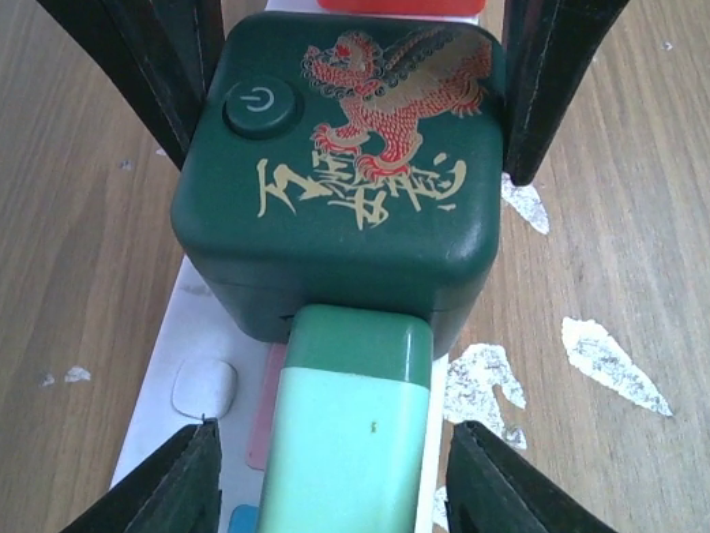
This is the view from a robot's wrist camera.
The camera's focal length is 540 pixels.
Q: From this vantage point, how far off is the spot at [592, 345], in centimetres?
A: Roughly 16.5 cm from the viewpoint.
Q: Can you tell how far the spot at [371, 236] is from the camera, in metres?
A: Around 0.085 m.
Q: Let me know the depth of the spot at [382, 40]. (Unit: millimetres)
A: 99 mm.
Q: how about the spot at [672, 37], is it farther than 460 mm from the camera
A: nope
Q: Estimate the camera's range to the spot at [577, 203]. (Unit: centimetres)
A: It's 18.6 cm away.
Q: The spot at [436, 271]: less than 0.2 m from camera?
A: yep
